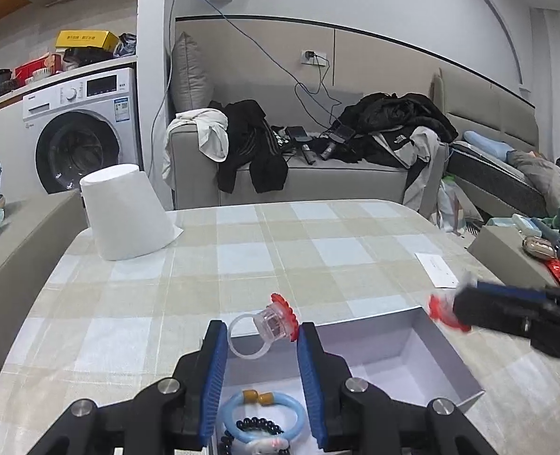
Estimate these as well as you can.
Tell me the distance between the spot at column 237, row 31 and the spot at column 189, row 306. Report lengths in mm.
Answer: ~1769 mm.
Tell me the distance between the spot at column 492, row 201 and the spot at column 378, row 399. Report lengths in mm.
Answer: ~2027 mm.
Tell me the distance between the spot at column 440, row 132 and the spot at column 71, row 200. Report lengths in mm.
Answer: ~1584 mm.
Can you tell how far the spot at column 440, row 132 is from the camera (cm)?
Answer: ~131.4 cm.
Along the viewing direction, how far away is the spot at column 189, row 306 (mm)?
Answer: ~297 mm.
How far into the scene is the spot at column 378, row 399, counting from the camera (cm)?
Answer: ~6.6 cm.
